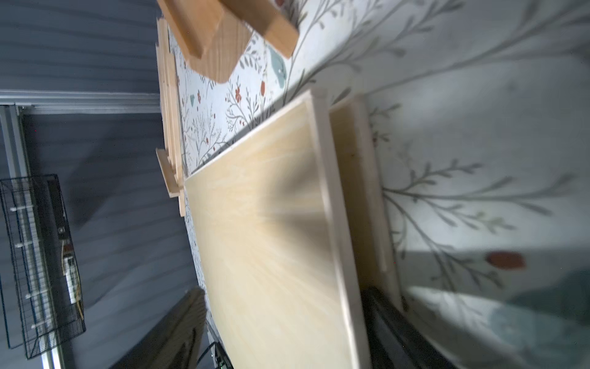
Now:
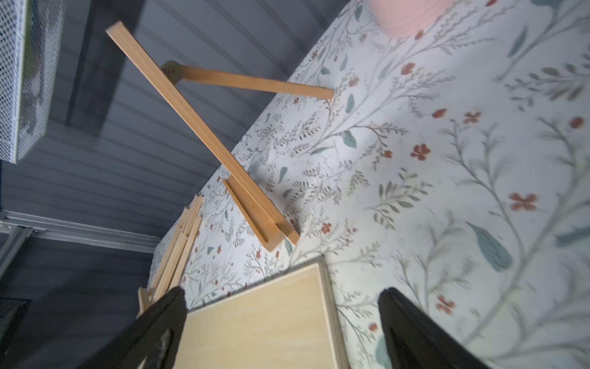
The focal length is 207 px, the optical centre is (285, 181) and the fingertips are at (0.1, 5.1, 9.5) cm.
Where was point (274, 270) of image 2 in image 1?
[261, 117]
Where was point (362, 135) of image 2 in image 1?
out of view
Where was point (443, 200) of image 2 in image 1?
out of view
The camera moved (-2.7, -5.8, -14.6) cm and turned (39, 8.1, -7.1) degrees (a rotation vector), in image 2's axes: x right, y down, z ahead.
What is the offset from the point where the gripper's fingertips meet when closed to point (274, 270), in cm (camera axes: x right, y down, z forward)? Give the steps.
Match in image 1: (261, 117)
Lens distortion: small
Corrected for the turn = (261, 117) rotated by (-39, -8.1, 7.1) degrees = (228, 259)
Parallax in x = 228 − 274 = -46 px
Pixels from centre = 228 − 285 = -57 px
Depth = (focal length × move right − pixels from centre × move ahead) ÷ parallax = (207 × (-2.7) − (-57) × (-14.6)) ÷ (-46) = (-558.9 − 832.2) ÷ (-46) = -1391.1 ÷ (-46) = 30.2 cm
Right of the camera ≈ -1.6 cm
Down from the camera ≈ 12.2 cm
Offset = (right, down, depth) − fingertips = (-1.6, 12.2, 30.2) − (0.1, 5.1, 9.5) = (-1.7, 7.1, 20.7) cm
Between the fingers? no
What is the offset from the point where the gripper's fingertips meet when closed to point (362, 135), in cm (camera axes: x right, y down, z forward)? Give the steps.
Match in image 1: out of view, so can't triangulate
Depth ≈ 26.2 cm
Right of the camera ≈ 9.7 cm
Down from the camera ≈ -5.5 cm
Offset = (right, down, depth) − fingertips = (9.7, -5.5, 26.2) − (0.1, 5.1, 9.5) = (9.6, -10.6, 16.7) cm
Between the fingers? no
